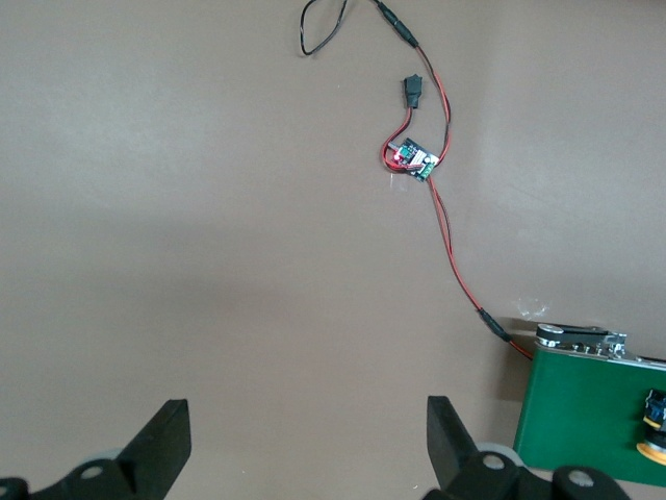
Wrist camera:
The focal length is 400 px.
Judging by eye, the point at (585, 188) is 517 mm from the camera.
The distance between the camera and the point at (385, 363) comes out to 557 mm.
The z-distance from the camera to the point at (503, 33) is 493 mm.
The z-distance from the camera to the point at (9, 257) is 550 mm.
